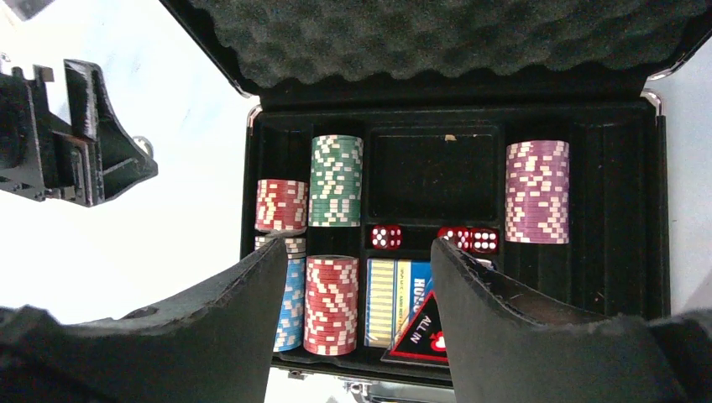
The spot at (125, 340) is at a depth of 5 cm.
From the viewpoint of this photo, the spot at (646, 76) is 23 cm away.
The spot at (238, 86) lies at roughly 28 cm from the camera.
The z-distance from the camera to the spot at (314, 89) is 28 cm.
